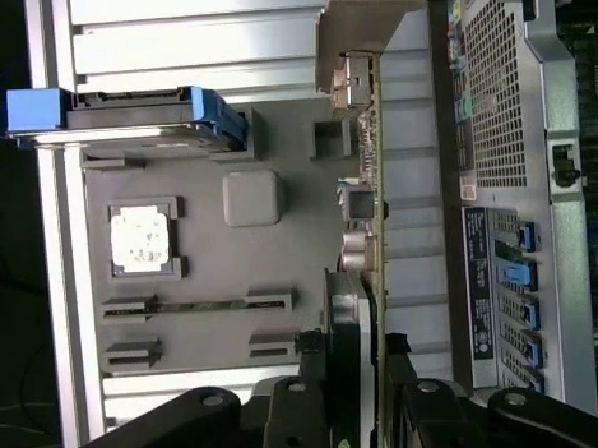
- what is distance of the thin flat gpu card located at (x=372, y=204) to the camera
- 14.9 centimetres.
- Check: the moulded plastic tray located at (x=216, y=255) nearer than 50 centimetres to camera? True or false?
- True.
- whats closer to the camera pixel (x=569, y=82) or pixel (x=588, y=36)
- Pixel (x=569, y=82).
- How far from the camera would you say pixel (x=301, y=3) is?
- 39.3 centimetres.
